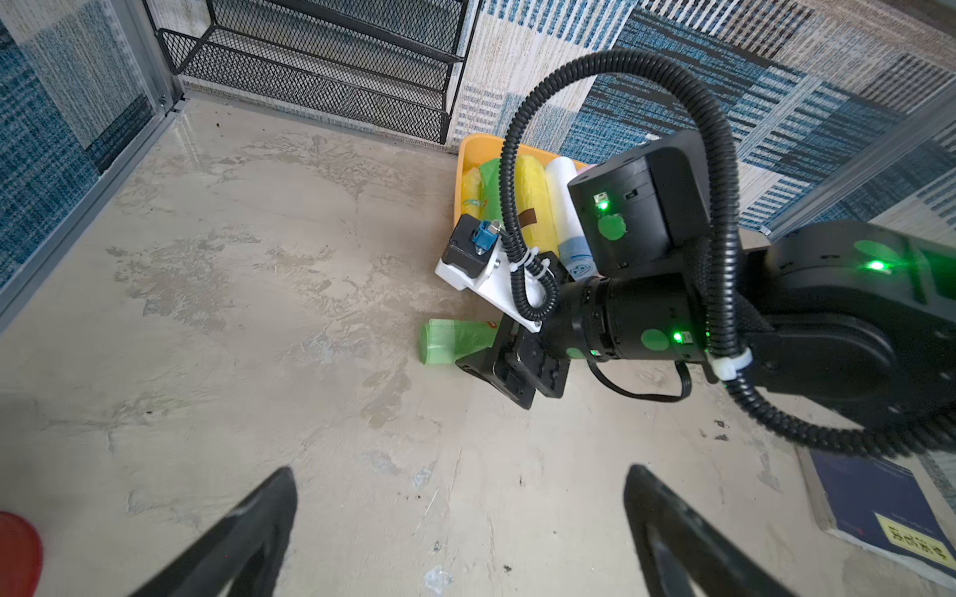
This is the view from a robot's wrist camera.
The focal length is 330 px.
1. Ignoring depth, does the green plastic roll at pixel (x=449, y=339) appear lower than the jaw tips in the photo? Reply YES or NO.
NO
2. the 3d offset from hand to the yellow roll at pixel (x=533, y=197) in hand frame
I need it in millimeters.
Right 80 mm, up 5 mm and forward 318 mm
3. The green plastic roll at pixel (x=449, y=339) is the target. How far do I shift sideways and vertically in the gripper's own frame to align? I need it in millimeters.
Left 13 mm and down 116 mm
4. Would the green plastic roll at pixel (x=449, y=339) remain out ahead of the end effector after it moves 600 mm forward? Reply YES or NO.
NO
